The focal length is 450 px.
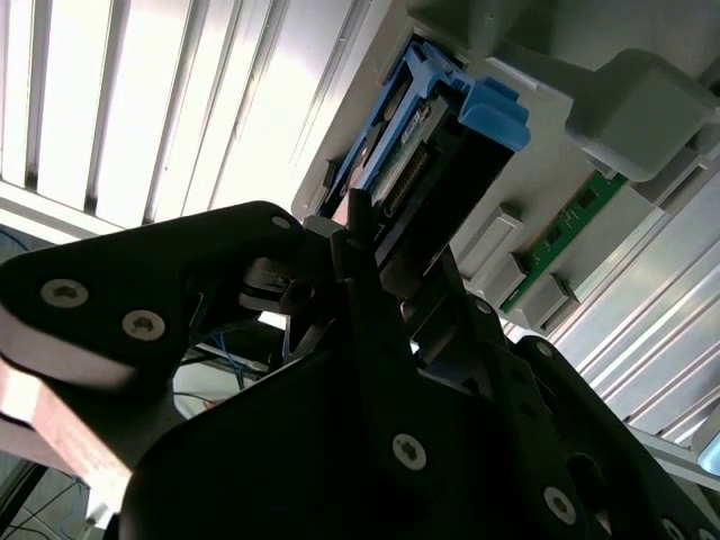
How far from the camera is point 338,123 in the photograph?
0.867ft

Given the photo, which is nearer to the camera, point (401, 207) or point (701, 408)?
point (401, 207)

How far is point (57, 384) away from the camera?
0.065m

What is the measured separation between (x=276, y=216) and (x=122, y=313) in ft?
0.166

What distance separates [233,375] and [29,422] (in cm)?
133.9

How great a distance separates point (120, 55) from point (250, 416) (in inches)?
10.40

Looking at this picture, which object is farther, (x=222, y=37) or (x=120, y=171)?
(x=120, y=171)

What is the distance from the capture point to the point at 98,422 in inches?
2.50

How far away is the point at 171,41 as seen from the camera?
0.815 ft

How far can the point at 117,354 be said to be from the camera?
0.063 meters

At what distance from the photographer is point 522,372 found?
0.095 meters

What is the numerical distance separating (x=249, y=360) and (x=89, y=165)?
95.7 centimetres

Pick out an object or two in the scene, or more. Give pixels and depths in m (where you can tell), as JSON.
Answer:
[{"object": "disk", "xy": [392, 147]}, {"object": "green circuit board", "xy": [561, 230], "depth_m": 0.277}]

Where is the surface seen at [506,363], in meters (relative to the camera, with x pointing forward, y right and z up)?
(0.096, 0.032, -0.021)

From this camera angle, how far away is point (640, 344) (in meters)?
0.351

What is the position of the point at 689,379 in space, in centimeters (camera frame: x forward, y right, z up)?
(37.0, 27.7, -9.4)

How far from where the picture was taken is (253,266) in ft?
0.345

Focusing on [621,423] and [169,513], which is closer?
[169,513]
